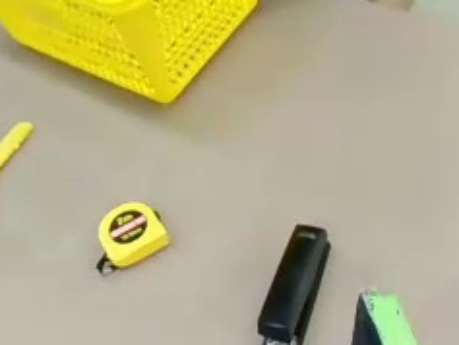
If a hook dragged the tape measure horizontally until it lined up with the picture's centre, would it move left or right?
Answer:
Right.
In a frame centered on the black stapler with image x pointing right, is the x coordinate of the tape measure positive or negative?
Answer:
Negative.
